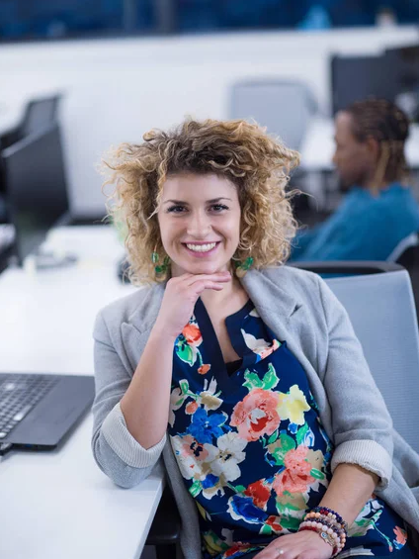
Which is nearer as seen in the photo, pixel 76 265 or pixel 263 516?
pixel 263 516

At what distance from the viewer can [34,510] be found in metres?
1.24

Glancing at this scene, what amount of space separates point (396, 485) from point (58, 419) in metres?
0.69

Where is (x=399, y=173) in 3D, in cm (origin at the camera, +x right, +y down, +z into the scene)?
(65, -36, 245)

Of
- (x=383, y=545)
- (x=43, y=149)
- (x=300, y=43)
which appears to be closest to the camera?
(x=383, y=545)

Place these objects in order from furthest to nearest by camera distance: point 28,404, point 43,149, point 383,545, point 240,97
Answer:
point 240,97 > point 43,149 > point 28,404 > point 383,545

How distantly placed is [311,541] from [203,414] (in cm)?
29

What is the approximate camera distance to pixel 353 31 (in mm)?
5163

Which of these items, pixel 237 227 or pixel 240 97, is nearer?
pixel 237 227

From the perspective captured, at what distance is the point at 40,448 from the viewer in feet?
4.62

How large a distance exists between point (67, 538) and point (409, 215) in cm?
159

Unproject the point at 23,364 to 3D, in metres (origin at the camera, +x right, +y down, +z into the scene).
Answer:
(-0.47, 0.21, 1.81)

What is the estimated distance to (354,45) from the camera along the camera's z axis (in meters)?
5.17

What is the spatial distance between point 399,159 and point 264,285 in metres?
1.23

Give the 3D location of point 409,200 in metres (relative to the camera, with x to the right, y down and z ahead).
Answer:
(0.66, -0.26, 2.38)

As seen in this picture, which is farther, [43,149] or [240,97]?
[240,97]

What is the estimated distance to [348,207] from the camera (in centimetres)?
245

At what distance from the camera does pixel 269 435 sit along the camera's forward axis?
131cm

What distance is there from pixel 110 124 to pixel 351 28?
188cm

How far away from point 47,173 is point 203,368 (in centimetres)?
132

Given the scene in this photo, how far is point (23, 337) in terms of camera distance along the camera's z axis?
1.96 m

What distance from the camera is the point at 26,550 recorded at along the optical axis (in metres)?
1.14

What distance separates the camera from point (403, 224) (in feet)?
7.63
